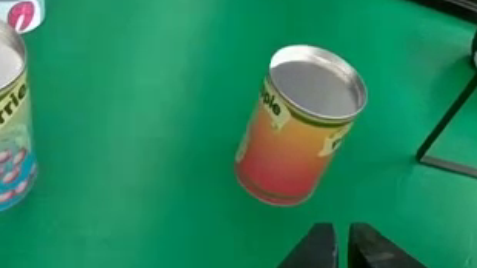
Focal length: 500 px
the orange can near <300, 122> width, estimated (m) = 0.061
the orange can near <300, 122> depth value (m) = 0.313
